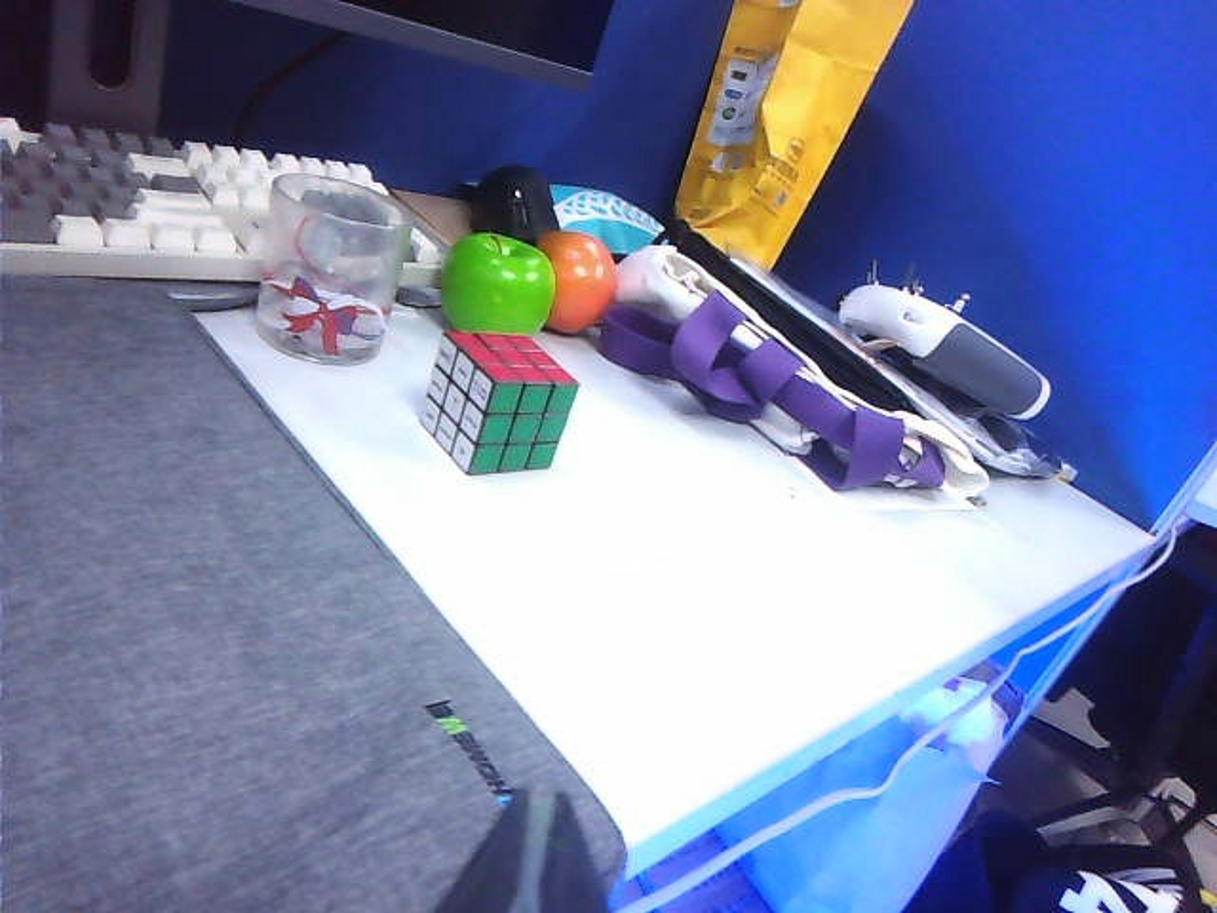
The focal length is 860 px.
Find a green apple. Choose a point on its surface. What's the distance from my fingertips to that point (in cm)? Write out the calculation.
Where the fingertips would meet: pixel (540, 805), depth ≈ 9.5 cm
Green apple: pixel (497, 284), depth ≈ 58.7 cm
Forward = object depth − fingertip depth = 58.7 − 9.5 = 49.2 cm
Right of the fingertips ≈ -7.7 cm
Down from the fingertips ≈ -15.7 cm
Straight-line distance = √(forward² + right² + down²) = √(49.2² + (-7.7)² + (-15.7)²) = 52.2 cm
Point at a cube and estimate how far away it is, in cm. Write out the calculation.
Pixel: (501, 398)
Opposite edges: (428, 384), (565, 423)
Size in pixels = √((565 − 428)² + (423 − 384)²) = 142 px
True size ≈ 7.9 cm
Depth = focal length × true size / size in pixels = 860 × 7.9 / 142 = 47.8 cm
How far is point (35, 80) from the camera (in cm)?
54.8
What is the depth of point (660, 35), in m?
0.861
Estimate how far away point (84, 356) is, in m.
0.397
